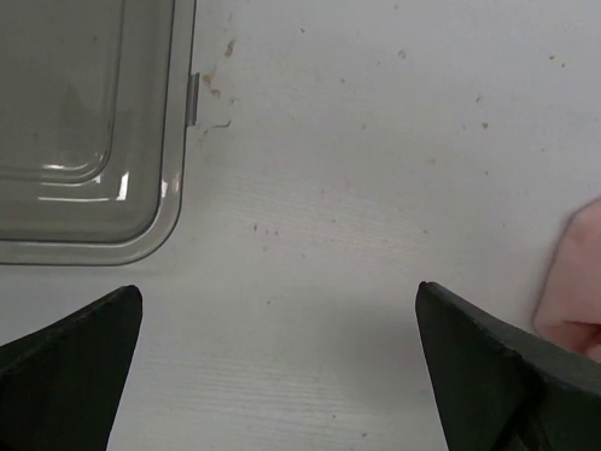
Would you say the point at [594, 101] or the grey translucent tray at [33, 76] is farther from the camera?
=> point at [594, 101]
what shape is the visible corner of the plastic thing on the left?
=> it's a rounded corner.
which one is more distant the point at [342, 64] or the point at [88, 175]
=> point at [342, 64]
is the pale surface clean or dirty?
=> it's dirty, with small crumbs and specks scattered over it.
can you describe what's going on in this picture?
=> the camera is looking at a pale surface with a grey plastic tray or lid at the upper left and a bit of soft pink material at the right edge. two dark gripper fingers reach in from the bottom corners, with nothing visible between them but the surface.
